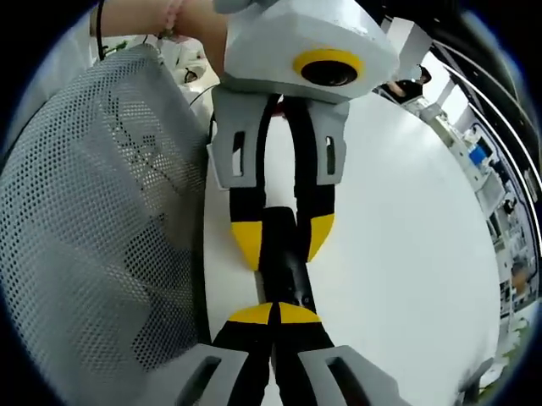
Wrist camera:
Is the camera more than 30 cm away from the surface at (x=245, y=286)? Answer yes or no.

no

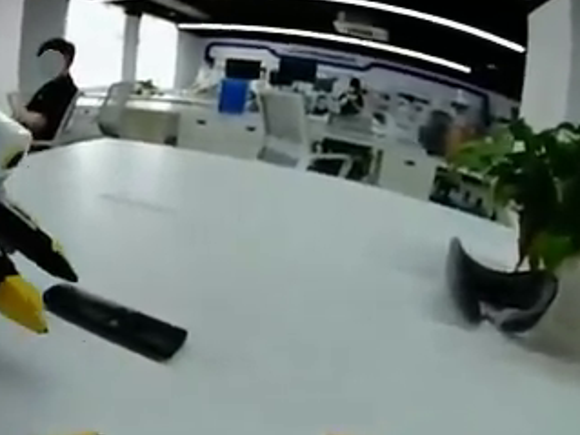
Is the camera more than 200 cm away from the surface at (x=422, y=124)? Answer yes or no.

yes

